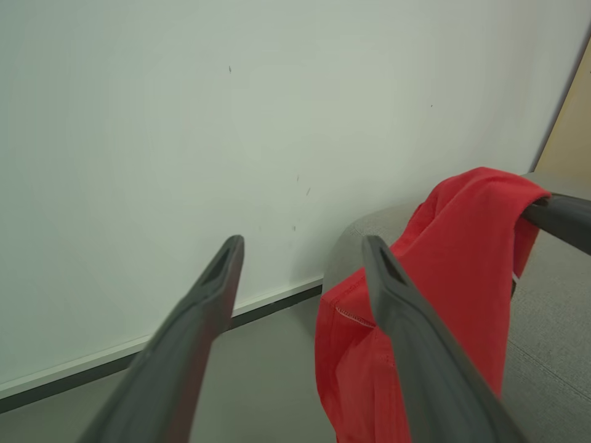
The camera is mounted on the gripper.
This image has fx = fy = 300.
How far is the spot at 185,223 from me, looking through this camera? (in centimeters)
58.1

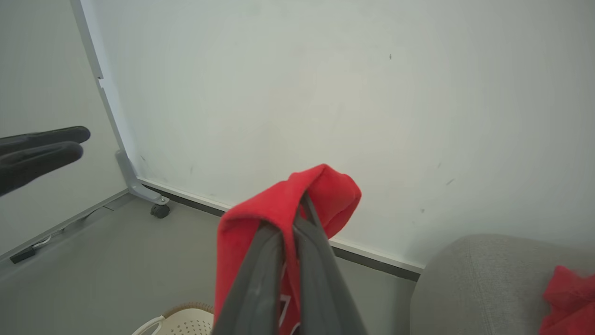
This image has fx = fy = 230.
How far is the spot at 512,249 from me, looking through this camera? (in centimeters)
34.3

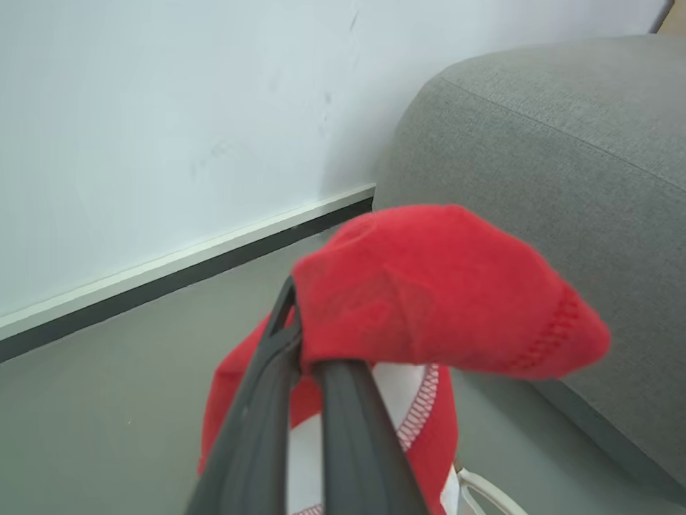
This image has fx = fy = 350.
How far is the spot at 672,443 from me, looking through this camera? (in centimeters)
32.7

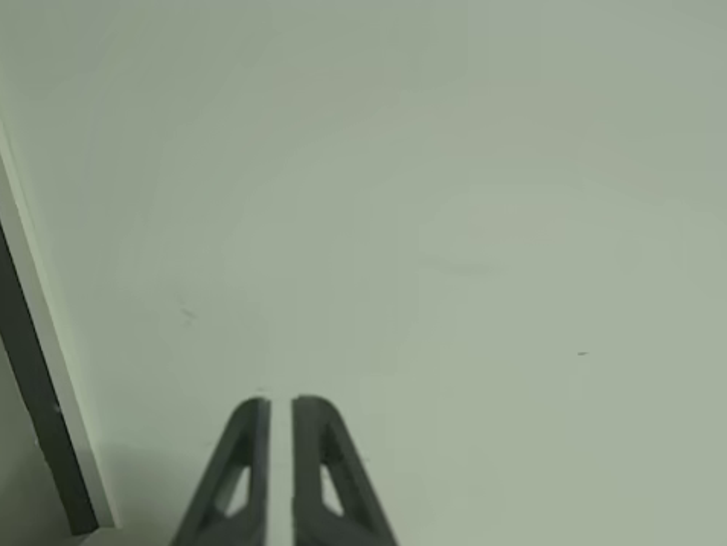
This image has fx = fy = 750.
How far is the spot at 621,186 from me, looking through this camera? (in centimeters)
65.0

